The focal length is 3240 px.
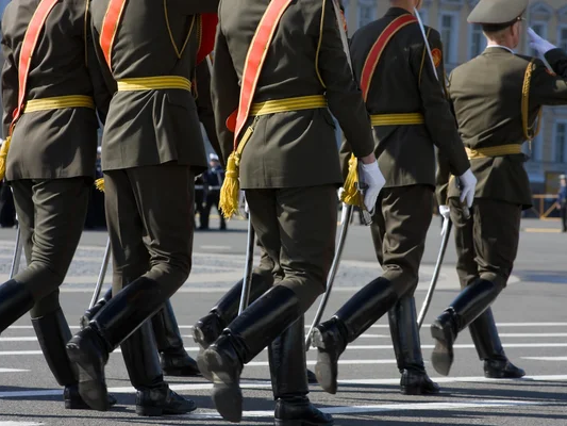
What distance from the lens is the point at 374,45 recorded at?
1650 cm

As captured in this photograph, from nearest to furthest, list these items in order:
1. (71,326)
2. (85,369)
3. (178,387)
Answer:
(85,369), (178,387), (71,326)

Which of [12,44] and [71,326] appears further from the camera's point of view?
[71,326]

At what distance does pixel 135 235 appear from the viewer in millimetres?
13983

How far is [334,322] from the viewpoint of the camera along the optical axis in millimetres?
15173

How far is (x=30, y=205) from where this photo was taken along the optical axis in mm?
14739

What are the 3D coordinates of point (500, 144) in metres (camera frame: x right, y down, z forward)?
(1.20, -0.38, 17.86)

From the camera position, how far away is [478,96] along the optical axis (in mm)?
17940

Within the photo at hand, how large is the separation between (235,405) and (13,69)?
10.7ft

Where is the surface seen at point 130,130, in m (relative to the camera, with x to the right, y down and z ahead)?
(-0.66, -0.35, 13.87)

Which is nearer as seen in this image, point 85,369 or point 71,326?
point 85,369

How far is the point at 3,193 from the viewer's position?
6680 cm

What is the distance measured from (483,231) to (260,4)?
182 inches

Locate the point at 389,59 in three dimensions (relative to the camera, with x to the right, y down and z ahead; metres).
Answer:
(0.54, -0.78, 16.41)

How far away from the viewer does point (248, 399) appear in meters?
15.4

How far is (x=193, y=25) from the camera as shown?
14101 mm

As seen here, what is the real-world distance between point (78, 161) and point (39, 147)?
0.23m

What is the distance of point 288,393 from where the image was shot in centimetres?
1305

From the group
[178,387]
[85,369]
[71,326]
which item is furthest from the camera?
[71,326]

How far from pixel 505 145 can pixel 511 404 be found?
262 centimetres

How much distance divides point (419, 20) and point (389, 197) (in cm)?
96

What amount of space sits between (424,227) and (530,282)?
2142 cm

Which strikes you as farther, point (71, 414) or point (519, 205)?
point (519, 205)
